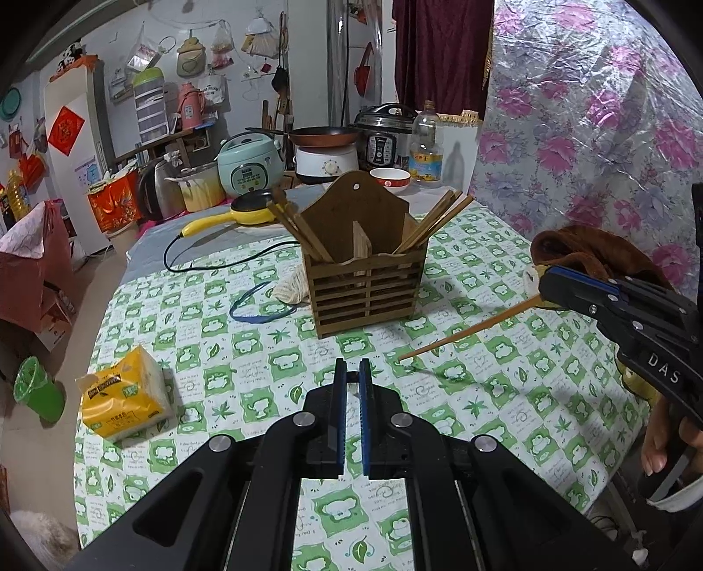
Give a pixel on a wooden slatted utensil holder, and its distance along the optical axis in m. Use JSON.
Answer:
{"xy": [367, 281], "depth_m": 0.317}

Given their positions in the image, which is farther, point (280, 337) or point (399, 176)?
point (399, 176)

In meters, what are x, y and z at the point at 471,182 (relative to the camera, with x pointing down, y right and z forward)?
(-0.381, 0.386, 0.759)

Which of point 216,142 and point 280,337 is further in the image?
point 216,142

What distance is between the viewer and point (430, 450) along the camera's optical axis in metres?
0.07

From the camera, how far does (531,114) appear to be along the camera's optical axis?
45.5cm

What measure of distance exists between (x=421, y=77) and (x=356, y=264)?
0.99 metres

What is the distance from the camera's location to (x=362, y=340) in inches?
13.95

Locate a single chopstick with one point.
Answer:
[470, 330]

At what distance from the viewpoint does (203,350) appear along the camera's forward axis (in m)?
0.33

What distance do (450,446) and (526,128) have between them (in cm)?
77.7

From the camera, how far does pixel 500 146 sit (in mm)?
594

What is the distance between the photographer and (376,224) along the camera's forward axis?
13.11 inches

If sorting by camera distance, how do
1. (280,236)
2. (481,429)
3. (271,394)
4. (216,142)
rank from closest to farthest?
(481,429), (271,394), (280,236), (216,142)

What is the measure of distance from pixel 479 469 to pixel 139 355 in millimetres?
359

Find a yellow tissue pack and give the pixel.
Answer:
(125, 395)

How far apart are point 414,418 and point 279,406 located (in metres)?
0.24

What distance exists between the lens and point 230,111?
65.07 inches

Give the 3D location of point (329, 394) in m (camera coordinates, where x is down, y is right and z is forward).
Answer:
(0.035, -0.009, 0.095)

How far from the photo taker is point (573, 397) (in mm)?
262

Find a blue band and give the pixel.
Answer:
[259, 305]
